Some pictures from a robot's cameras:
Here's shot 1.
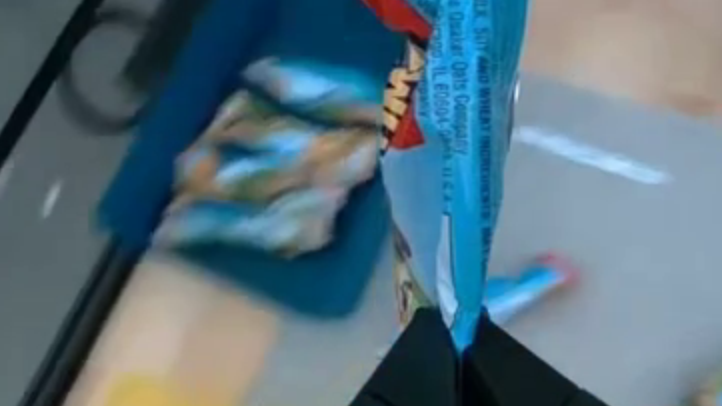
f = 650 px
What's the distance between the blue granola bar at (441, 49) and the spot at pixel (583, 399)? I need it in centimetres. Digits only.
5.0
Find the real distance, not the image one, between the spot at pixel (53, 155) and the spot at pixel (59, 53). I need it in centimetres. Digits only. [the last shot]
31.9
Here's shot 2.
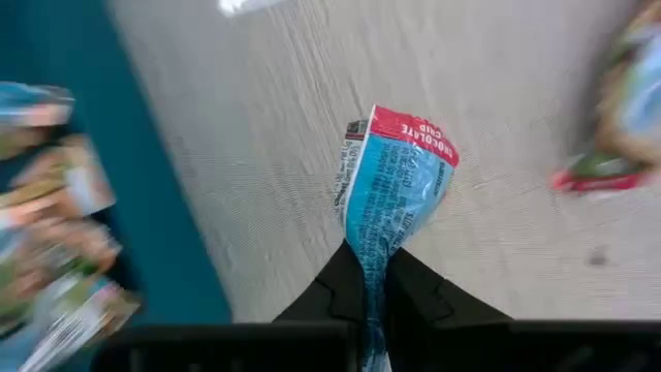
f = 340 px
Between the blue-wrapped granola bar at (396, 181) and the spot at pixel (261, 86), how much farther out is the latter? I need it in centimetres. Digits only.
9.2
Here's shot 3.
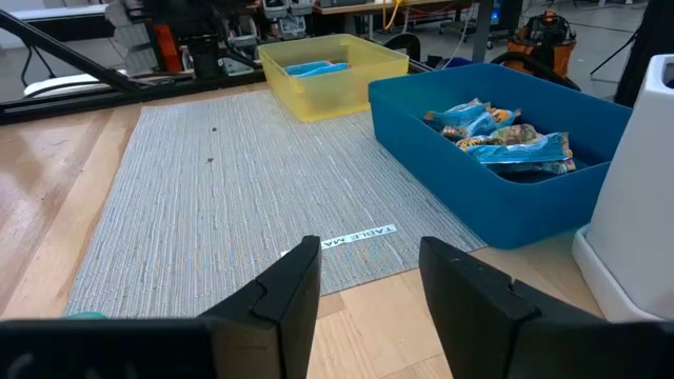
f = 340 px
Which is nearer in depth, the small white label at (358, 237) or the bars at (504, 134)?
small white label
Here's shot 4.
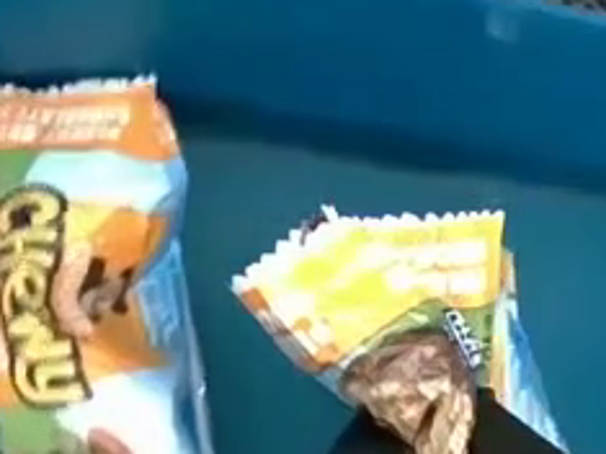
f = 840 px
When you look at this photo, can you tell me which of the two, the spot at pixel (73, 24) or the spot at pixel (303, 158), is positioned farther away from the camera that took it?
spot at pixel (303, 158)
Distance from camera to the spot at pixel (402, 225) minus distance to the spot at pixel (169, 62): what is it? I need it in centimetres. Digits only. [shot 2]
-9.1
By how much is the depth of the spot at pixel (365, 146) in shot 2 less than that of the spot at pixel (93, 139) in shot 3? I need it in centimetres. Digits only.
40.9
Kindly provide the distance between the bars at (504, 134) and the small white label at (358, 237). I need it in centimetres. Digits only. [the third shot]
21.1
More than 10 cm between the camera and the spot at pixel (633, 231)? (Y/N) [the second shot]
Y.
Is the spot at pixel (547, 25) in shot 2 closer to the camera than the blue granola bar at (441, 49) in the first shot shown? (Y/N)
N.
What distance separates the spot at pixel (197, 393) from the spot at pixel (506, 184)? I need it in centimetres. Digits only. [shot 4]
8.3
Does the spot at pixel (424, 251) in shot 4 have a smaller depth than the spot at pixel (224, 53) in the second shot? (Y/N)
Y.
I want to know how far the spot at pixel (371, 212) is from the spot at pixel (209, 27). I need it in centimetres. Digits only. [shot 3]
50.0
